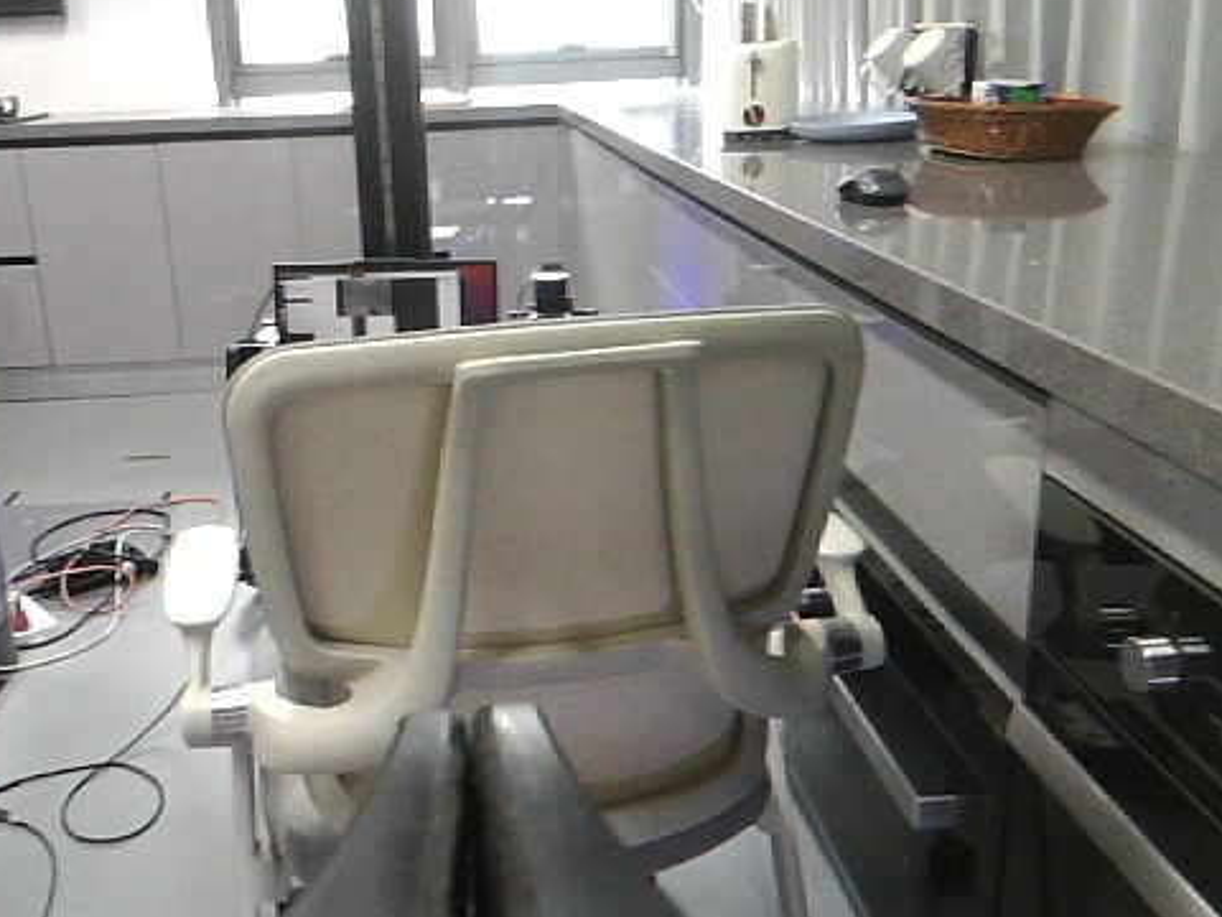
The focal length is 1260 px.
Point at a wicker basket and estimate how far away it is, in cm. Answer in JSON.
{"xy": [1052, 128], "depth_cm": 167.8}
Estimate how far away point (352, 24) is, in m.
1.929
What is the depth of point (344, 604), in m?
0.894
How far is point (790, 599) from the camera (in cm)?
94.5
